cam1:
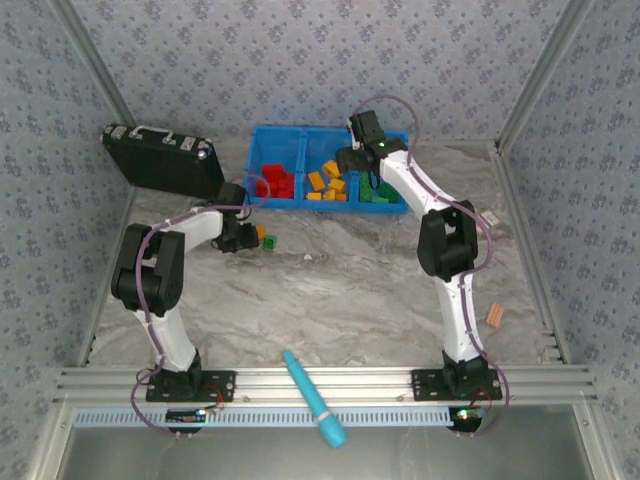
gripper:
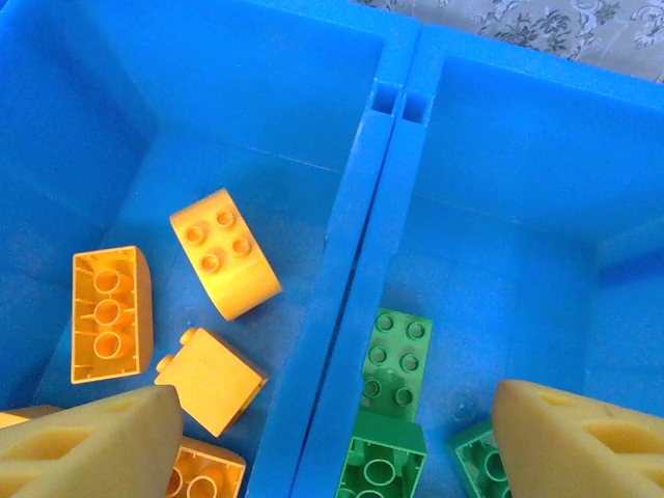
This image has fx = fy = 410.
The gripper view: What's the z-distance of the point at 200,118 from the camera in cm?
23.6

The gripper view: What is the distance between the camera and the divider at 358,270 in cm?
12.0

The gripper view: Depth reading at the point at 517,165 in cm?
19.6

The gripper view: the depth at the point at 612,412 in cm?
7.3

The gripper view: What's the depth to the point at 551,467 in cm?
7.0

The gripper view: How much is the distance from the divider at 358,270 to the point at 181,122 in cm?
18.2

